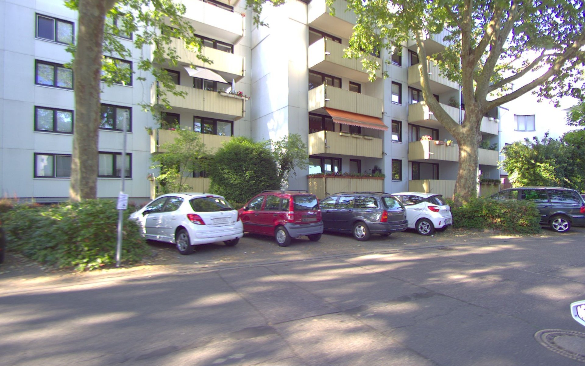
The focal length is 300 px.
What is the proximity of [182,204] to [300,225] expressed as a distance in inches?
126

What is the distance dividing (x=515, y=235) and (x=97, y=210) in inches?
492

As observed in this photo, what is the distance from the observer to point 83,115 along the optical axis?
7.16m

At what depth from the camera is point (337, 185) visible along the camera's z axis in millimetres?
18977

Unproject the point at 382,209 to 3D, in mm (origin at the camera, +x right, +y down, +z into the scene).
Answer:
(2704, 734, 9256)

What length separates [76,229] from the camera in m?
6.09

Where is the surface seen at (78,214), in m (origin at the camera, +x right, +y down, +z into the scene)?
(-4.78, 0.61, 6.61)

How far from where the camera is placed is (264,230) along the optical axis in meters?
9.08

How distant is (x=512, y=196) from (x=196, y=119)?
18.7m

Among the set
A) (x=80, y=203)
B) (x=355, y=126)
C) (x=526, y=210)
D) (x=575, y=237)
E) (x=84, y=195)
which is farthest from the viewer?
(x=355, y=126)

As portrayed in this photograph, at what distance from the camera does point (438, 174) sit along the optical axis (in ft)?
82.9

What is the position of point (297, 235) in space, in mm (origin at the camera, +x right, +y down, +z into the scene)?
(102, 1566, 9651)

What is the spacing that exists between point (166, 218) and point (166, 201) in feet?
2.04

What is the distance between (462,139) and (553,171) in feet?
45.7

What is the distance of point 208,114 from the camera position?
21343mm

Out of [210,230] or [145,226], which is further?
[145,226]

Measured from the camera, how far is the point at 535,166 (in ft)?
68.6

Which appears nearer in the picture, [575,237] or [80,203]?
[80,203]

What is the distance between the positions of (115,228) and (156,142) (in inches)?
465

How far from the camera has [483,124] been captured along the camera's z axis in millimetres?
26490

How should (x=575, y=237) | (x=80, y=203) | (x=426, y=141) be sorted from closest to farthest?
(x=80, y=203) < (x=575, y=237) < (x=426, y=141)

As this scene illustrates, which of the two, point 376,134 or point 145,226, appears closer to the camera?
point 145,226

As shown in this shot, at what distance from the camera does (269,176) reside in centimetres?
1483
